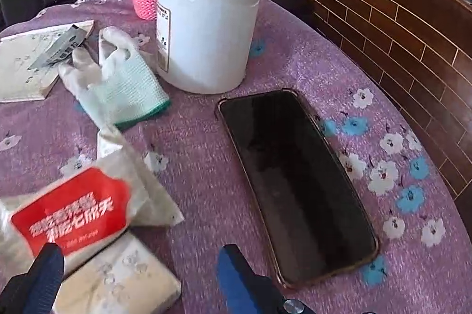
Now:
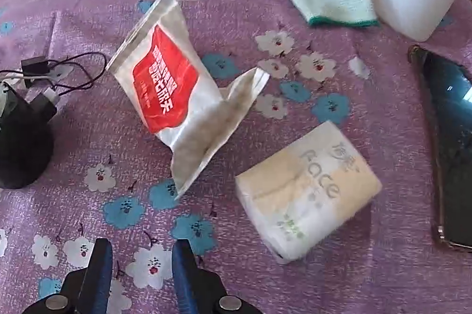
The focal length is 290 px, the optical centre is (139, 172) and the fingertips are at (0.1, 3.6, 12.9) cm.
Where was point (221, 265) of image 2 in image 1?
out of view
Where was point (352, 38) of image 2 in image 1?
[146, 131]
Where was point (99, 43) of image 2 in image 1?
out of view
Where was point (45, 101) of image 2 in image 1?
out of view
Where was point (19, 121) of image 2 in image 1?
out of view
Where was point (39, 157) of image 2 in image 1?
out of view
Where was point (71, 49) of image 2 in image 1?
out of view
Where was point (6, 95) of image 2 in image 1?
out of view
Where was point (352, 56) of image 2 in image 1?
[146, 152]
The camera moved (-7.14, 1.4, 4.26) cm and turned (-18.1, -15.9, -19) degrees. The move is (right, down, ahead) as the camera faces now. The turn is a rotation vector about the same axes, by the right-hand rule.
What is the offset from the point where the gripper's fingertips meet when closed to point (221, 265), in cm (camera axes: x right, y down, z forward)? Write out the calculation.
In image 1: out of view, so can't triangulate
Estimated depth ≈ 13.5 cm
Right of the camera ≈ 4.1 cm
Down from the camera ≈ 4.6 cm
From the fingertips = (right, down, depth) - fingertips = (4.1, 4.6, 13.5) - (0.1, 3.6, 12.9) = (4.0, 1.0, 0.6) cm
Is that point where the fingertips would close? maybe
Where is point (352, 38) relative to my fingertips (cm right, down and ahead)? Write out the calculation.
In image 1: (146, 131)
Lens distortion: too large to triangulate
Estimated depth ≈ 15.6 cm
Right of the camera ≈ 16.0 cm
Down from the camera ≈ -10.1 cm
From the fingertips = (right, down, depth) - fingertips = (16.0, -10.1, 15.6) - (0.1, 3.6, 12.9) = (15.9, -13.7, 2.7) cm
Is that point where the fingertips would close? no
